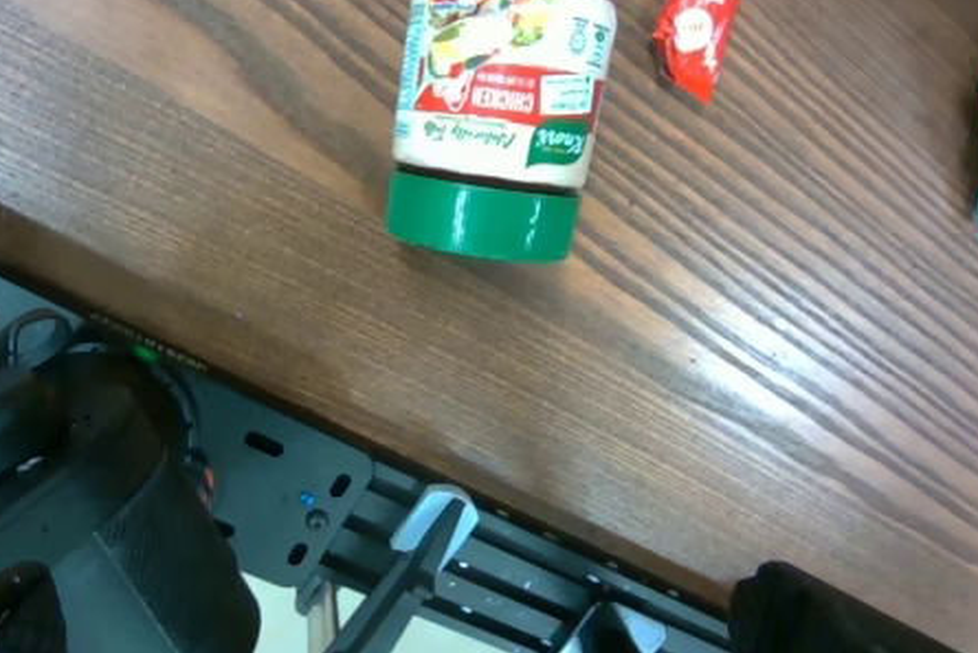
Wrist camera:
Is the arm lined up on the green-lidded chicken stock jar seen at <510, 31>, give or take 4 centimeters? no
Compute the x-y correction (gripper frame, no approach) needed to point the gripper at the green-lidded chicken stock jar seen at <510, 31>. 3.0 centimeters right, 6.4 centimeters up
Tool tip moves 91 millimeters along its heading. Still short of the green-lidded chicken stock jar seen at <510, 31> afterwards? yes
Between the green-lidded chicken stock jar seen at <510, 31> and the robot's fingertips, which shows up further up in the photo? the green-lidded chicken stock jar seen at <510, 31>
